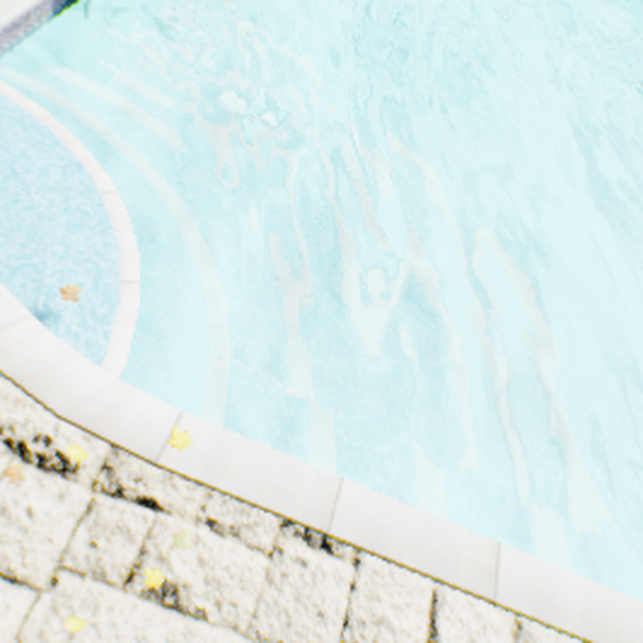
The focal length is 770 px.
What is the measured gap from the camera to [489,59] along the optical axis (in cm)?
1367

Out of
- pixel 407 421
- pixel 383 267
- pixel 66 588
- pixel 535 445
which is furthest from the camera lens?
pixel 383 267

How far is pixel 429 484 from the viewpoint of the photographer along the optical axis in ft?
18.6

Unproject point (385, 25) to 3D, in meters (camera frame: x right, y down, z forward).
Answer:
(1.15, -5.25, 13.10)

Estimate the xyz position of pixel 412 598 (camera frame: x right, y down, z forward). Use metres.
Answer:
(0.42, 1.23, 3.65)

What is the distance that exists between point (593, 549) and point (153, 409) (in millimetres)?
4524

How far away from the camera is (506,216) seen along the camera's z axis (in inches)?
394

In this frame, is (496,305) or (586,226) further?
(586,226)

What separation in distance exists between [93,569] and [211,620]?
20.5 inches

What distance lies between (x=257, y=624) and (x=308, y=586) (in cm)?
28

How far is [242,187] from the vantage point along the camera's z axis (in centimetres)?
711

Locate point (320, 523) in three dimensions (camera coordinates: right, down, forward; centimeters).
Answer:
(0, 91, 369)

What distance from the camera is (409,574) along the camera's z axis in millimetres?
3721

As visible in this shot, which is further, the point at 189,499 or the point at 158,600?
the point at 189,499

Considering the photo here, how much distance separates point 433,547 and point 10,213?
2920mm

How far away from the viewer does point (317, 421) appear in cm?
511

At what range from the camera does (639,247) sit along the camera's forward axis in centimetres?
1064

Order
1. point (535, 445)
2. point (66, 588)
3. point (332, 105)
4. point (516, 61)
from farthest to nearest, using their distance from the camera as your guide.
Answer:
point (516, 61) > point (332, 105) > point (535, 445) > point (66, 588)

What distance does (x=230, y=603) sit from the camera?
11.1 ft

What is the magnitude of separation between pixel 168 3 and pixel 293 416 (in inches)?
241

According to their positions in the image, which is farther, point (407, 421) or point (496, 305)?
point (496, 305)

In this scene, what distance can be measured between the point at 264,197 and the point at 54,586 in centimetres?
452

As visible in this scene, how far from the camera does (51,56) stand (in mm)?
6537
